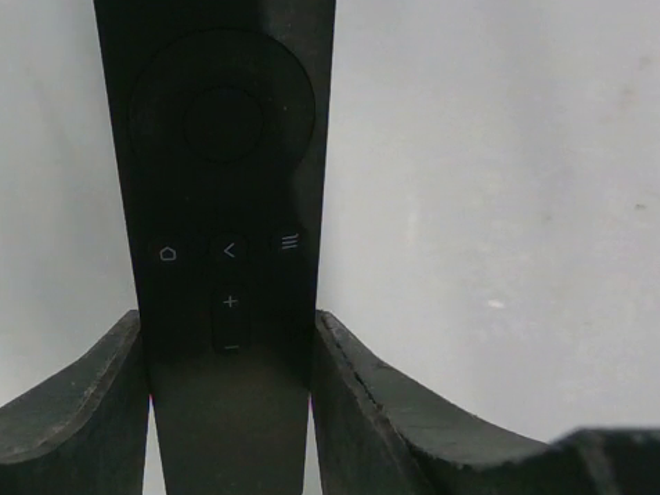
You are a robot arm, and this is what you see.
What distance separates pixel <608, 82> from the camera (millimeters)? It's about 193 millimeters away.
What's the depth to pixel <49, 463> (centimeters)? Pixel <49, 463> sits about 6 centimeters away.
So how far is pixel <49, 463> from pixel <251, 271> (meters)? 0.06 meters or so.
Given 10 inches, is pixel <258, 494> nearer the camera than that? yes
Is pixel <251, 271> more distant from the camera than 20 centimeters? no
